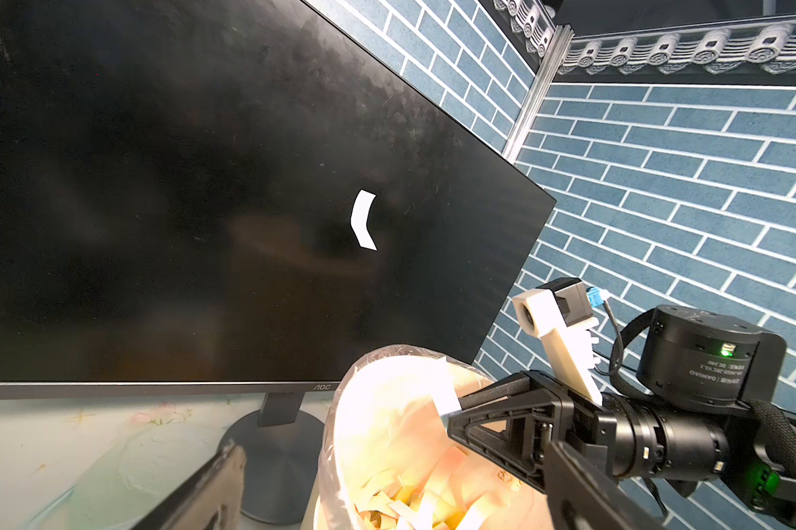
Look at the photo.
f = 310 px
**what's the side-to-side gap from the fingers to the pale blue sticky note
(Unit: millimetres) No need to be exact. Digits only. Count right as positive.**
-35

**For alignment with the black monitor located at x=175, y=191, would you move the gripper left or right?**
left

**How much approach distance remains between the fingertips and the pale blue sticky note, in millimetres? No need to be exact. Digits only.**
273

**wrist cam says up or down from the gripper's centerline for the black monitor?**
up

